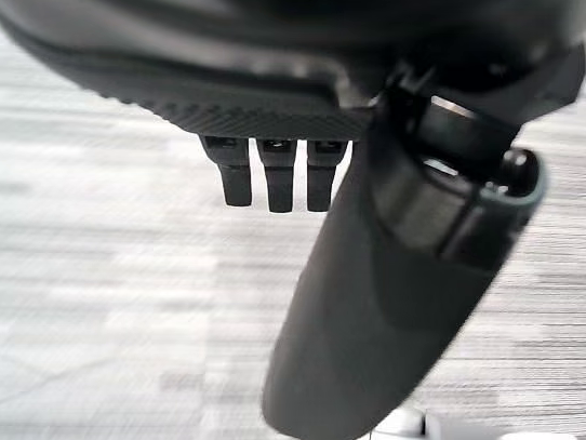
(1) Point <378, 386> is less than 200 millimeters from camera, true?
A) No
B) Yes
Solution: B)
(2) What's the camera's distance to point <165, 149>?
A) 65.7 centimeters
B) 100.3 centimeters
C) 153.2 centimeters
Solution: A)
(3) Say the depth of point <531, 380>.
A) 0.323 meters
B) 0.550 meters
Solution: B)
